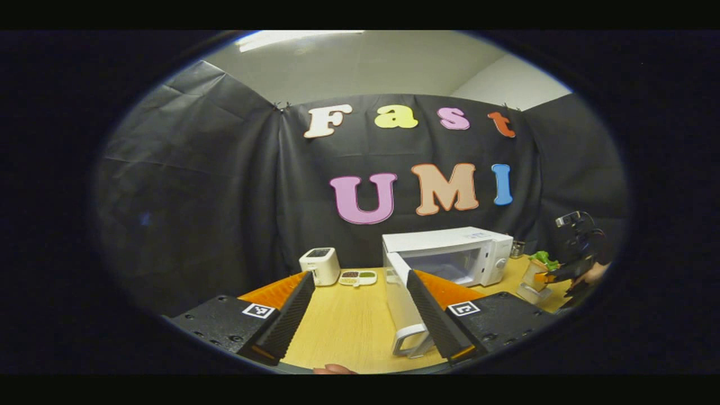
3D dist the small divided dish at (358,277) to the tabletop at (343,327) (mm) = 347
the tabletop at (343,327) vs the point at (328,240) nearer camera = tabletop at (343,327)
the white toaster at (319,266) z-depth (mm) = 610
distance between the point at (495,214) and the white toaster at (319,266) (mm) = 939
distance between the point at (306,118) and the point at (381,117) (mm) = 389
distance between the point at (332,124) and the point at (306,330) (mm) = 962
Euclidean distance the point at (324,135) to the point at (328,240) (mm) = 591
